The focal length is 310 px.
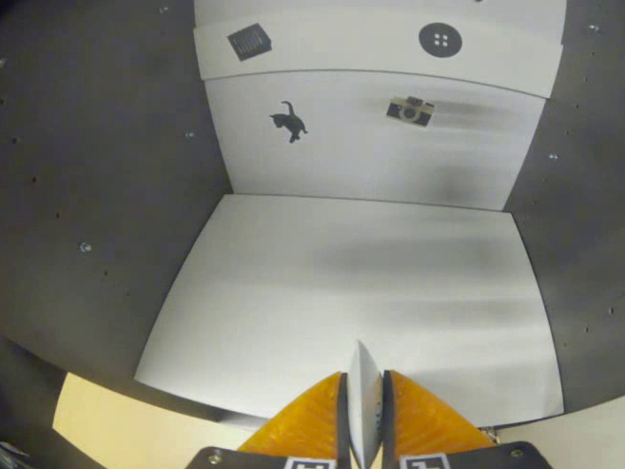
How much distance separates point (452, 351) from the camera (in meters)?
0.204

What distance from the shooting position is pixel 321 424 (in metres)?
0.085

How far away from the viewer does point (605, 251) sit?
0.456 ft

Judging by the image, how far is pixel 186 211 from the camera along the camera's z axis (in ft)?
0.993

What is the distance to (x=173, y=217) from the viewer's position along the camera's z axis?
28.0 centimetres

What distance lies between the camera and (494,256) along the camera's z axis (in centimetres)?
27.1

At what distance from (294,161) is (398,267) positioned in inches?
7.26

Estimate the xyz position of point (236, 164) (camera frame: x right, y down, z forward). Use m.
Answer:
(-0.096, -0.099, 0.369)

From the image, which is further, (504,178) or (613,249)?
(504,178)

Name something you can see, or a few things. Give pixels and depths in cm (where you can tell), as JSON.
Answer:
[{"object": "white back wall", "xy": [378, 147], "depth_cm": 32.2}, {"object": "button", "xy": [439, 40], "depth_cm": 21.8}, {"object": "cabinet", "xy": [63, 185]}, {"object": "cat", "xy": [288, 121], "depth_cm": 31.7}, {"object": "pale floor panel", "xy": [349, 281], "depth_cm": 26.6}, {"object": "cream table", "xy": [130, 432]}]

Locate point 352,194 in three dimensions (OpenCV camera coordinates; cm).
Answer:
(4.7, -5.6, 37.3)

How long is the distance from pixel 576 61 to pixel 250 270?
0.379 metres

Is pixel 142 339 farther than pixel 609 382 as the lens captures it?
Yes

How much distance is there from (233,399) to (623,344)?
26.5cm

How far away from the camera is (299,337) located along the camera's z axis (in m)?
0.229

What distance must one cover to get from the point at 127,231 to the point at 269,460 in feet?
0.718

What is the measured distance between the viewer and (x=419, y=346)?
0.211 m

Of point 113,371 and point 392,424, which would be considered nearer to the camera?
point 392,424
